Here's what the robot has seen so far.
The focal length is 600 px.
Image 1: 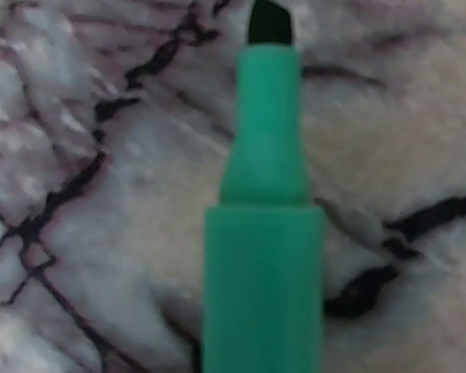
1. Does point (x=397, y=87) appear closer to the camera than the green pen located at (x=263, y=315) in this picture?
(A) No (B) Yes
(A) No
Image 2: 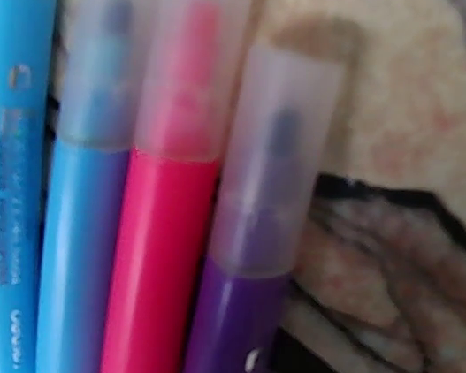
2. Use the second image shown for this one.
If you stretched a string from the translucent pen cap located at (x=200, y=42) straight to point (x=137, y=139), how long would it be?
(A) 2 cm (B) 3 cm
(A) 2 cm
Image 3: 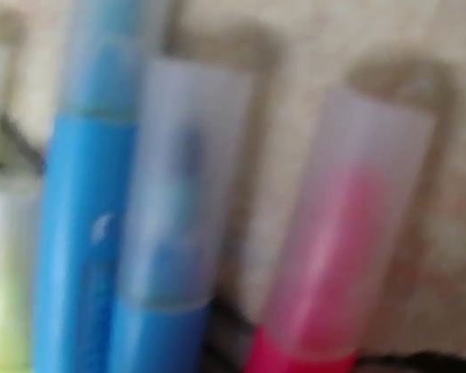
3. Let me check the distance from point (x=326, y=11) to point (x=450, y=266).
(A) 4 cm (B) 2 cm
(A) 4 cm
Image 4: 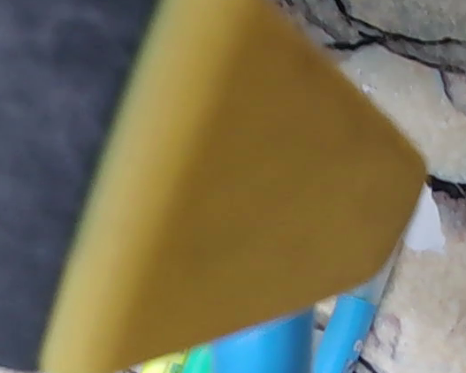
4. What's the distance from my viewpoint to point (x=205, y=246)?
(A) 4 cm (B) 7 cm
(A) 4 cm
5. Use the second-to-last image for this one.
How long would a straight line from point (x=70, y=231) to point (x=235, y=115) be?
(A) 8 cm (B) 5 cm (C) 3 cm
(C) 3 cm
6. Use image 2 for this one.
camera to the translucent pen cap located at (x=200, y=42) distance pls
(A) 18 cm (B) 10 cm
(B) 10 cm
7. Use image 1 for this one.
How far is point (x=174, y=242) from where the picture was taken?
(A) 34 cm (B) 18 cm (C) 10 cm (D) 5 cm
(C) 10 cm
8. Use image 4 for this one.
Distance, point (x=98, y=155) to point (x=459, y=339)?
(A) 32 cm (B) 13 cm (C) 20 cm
(C) 20 cm
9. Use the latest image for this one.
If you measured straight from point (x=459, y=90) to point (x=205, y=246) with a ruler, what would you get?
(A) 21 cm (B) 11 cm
(A) 21 cm
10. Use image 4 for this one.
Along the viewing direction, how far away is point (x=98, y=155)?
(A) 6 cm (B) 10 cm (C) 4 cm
(C) 4 cm
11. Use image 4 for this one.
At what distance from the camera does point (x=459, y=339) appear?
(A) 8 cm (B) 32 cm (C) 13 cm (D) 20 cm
(D) 20 cm
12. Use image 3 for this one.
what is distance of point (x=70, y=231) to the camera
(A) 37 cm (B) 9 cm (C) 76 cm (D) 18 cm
(B) 9 cm
